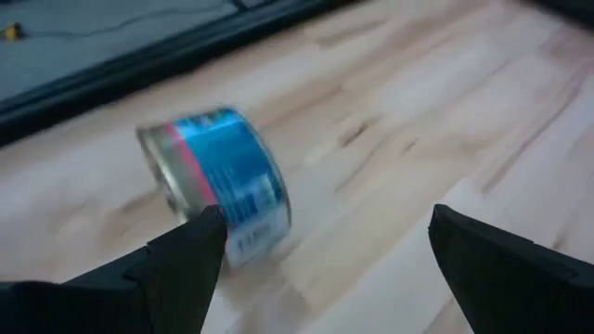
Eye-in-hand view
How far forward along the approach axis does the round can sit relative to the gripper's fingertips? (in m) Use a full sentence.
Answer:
Along the tool axis, the round can sits beyond the tool tip by 0.02 m.
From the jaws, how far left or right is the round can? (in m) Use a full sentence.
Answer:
The horizontal offset in the image from the tool tip to the round can is 0.05 m left.
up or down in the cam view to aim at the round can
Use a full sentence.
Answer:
For the jaws to point directly at the round can, the camera frame direction is up.
